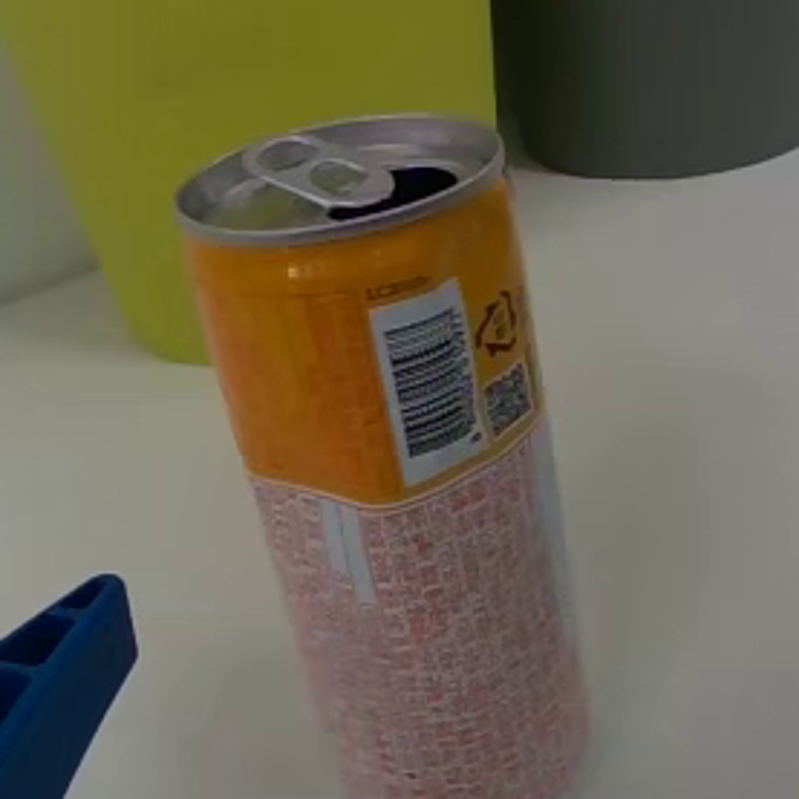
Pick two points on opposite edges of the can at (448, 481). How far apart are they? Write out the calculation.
Physical span ≈ 4.9 cm
Endpoints: (264, 523), (551, 459)
Span in pixels = √((551 - 264)² + (523 - 459)²) = 294 px
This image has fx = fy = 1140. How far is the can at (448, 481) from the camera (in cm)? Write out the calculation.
Depth = focal length × physical span / span in pixels = 1140 × 4.9 / 294 = 19.0 cm
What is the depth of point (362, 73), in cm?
37.3
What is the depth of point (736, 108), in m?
0.517
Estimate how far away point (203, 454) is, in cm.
36.5
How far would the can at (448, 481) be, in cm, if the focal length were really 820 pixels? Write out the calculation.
Depth = focal length × physical span / span in pixels = 820 × 4.9 / 294 = 13.7 cm
